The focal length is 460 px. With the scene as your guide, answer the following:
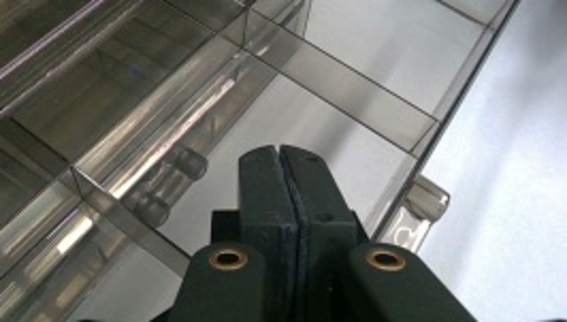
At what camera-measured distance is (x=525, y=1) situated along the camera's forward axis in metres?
0.308

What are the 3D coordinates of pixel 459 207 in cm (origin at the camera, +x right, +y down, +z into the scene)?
(8.0, 2.1, 22.1)

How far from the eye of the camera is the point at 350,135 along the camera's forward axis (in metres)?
0.234

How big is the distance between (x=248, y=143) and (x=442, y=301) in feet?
0.542

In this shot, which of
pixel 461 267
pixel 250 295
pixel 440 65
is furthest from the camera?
pixel 440 65

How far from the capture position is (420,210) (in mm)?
129

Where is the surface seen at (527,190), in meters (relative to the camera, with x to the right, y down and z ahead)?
(0.115, 0.014, 0.232)

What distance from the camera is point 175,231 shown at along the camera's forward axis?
19.5cm

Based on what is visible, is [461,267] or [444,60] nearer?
[461,267]

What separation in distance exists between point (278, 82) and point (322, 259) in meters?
0.173

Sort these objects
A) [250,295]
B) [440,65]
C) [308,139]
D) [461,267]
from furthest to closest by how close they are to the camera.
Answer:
[440,65], [308,139], [461,267], [250,295]

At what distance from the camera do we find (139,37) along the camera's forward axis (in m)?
0.244

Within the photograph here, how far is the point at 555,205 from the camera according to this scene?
0.230 m

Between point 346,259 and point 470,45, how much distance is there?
24.2 cm

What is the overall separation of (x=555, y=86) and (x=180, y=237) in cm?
22.2

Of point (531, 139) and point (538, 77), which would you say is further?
point (538, 77)

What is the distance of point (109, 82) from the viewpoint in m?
0.227

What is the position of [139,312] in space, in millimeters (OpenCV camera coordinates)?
(-56, 59, 176)

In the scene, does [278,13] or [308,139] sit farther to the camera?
[308,139]

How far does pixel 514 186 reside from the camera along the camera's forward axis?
23.2 cm

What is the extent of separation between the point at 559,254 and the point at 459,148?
0.207ft

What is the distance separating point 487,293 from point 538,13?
0.193 m

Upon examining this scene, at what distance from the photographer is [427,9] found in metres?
0.293
